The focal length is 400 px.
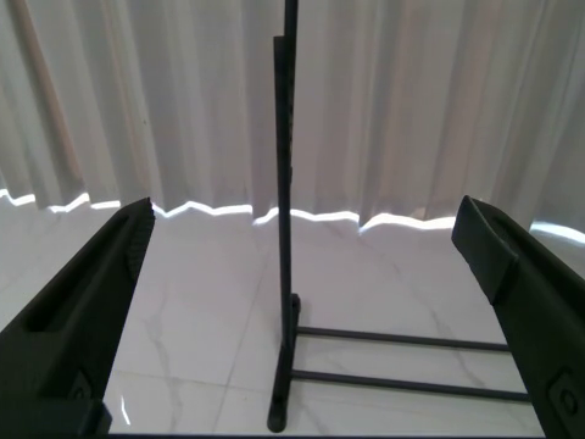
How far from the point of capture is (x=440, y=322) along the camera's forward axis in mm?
1096

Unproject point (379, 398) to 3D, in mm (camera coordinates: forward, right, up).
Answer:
(893, 196, -402)

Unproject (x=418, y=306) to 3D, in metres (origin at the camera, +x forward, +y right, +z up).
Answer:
(1.148, 0.362, -0.250)

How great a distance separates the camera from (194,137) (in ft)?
4.539

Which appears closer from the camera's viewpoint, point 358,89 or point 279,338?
point 279,338

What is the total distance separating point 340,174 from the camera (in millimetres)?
1418

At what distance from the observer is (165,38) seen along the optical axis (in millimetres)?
1208

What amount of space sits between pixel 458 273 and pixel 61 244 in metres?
1.348

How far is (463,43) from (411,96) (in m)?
0.200

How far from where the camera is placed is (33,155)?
145.9 centimetres

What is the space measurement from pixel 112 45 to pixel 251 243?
2.585ft

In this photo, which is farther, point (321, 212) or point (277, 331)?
point (321, 212)

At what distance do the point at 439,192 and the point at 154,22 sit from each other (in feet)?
3.574

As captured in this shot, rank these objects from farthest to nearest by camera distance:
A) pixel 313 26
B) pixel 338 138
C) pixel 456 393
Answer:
pixel 338 138
pixel 313 26
pixel 456 393

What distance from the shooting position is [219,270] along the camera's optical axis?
1.262m

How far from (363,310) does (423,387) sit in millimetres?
269

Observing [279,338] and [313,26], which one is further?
[313,26]

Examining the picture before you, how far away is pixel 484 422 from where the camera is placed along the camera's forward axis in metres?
0.852

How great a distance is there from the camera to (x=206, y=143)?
1.384 metres

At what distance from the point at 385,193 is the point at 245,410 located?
0.890m

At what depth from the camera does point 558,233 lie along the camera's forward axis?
1410mm

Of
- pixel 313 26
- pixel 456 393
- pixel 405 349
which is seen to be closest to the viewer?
pixel 456 393

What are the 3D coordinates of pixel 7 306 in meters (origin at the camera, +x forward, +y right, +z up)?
(1.098, -0.827, -0.254)
